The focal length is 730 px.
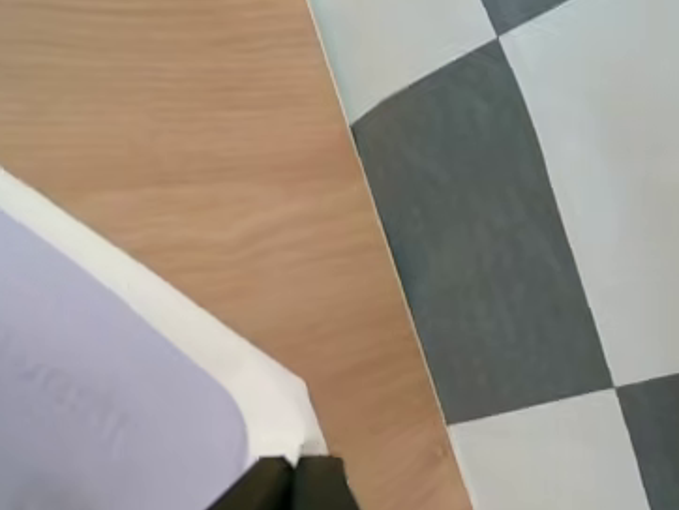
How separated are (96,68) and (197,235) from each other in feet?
0.236

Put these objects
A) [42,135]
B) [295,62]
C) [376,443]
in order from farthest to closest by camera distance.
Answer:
1. [295,62]
2. [376,443]
3. [42,135]

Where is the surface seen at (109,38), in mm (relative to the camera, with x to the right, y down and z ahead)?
(-88, -83, 287)

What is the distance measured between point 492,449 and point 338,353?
84 millimetres

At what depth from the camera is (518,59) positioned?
0.991ft

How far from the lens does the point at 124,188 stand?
0.270 metres

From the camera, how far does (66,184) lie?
25.6cm

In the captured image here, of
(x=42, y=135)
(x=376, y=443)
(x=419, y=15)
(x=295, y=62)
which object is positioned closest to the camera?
(x=42, y=135)

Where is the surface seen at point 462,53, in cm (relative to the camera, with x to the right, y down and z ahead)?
(5.4, -8.8, 31.7)

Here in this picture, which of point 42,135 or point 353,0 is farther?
point 353,0

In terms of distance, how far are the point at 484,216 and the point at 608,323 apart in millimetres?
72

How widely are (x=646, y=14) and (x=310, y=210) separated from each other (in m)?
0.155

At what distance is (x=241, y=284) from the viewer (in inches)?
11.34

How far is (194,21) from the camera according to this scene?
317 mm

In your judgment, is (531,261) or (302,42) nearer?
(531,261)

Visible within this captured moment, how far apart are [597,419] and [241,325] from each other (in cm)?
14.8

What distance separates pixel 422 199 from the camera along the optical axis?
0.338m

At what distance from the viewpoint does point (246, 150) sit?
1.025 feet

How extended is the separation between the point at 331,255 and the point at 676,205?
0.143 meters

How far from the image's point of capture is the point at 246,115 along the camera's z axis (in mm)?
319

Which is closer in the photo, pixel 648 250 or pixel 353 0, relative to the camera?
pixel 648 250

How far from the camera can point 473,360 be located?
32.6 cm

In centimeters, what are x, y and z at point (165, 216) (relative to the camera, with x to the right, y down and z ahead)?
(-6.4, -1.4, 27.7)
